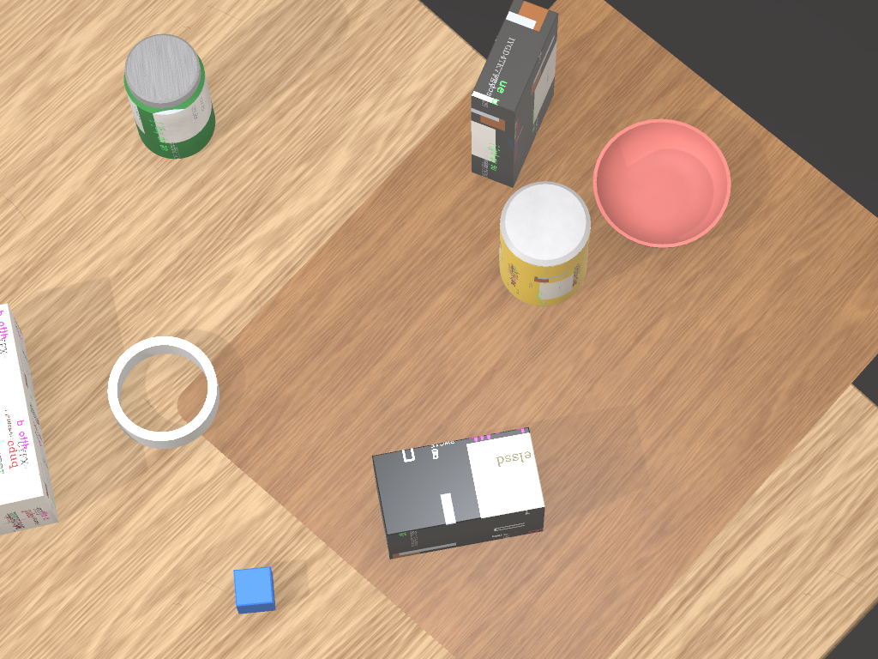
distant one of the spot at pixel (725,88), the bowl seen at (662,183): The spot at pixel (725,88).
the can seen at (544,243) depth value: 2.34 m.
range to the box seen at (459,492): 2.30 m.
